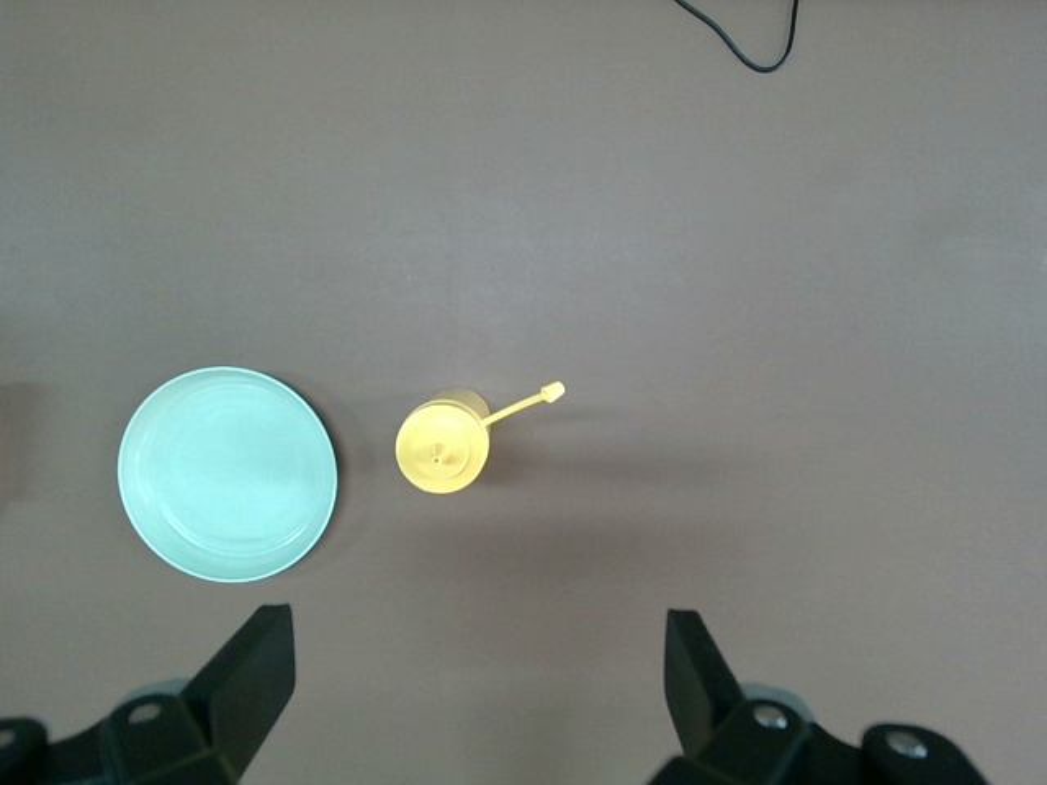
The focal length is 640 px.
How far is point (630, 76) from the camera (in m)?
0.57
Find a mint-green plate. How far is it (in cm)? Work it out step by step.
Pixel: (226, 470)
Edges: (118, 474), (336, 474)
Size in the image = 336 - 118 = 218 px
Real size ~ 19.7 cm
Distance from the camera = focal length * real size / size in the image = 640 * 19.7 / 218 = 57.8 cm
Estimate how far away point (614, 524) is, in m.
0.60
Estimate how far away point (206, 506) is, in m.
0.59
